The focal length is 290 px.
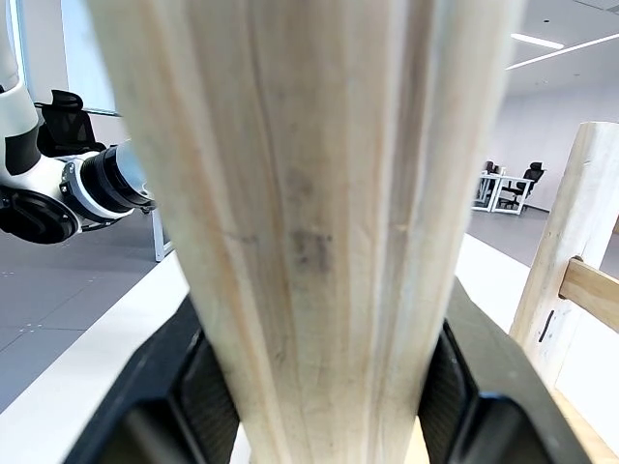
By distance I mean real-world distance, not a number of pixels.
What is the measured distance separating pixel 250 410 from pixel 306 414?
0.013 m

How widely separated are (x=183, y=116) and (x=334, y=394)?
0.060 metres

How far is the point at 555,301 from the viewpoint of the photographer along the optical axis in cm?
19.2

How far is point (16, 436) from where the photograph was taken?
200mm

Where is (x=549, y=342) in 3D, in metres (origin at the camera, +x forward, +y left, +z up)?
(0.198, -0.153, -0.066)

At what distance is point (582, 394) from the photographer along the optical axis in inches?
11.25

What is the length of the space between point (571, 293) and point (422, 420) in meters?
0.176

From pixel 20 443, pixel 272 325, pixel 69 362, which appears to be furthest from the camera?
pixel 69 362

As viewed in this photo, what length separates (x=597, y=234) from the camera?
7.05 inches

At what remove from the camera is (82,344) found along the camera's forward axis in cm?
28.4

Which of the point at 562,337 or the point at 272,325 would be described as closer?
the point at 272,325

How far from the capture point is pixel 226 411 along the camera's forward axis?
0.066 meters

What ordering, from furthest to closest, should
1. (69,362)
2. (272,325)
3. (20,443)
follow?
(69,362), (20,443), (272,325)

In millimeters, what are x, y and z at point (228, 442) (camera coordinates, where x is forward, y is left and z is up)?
(68, 22, -46)

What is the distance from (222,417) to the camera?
0.065 metres

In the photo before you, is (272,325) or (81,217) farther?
(81,217)

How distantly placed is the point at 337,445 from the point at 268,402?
0.87 inches

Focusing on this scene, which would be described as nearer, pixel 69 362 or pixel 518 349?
pixel 518 349

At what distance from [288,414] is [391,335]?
32 millimetres

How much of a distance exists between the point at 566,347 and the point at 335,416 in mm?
219

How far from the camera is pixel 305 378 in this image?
6.2cm

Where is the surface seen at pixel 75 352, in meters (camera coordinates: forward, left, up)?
(0.275, 0.231, -0.100)

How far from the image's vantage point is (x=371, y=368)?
60 millimetres
